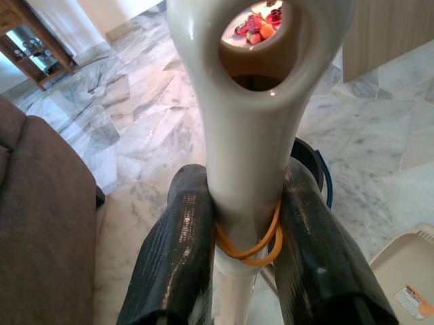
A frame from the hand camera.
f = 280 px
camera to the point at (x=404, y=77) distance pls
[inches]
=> About 40.2 in
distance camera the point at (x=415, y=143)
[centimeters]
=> About 86.3 cm
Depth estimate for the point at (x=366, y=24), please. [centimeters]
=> About 95.7 cm
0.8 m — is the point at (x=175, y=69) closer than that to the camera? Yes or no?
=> No
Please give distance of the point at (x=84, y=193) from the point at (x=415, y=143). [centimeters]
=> About 112.1 cm
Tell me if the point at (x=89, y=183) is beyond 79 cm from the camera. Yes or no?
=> Yes
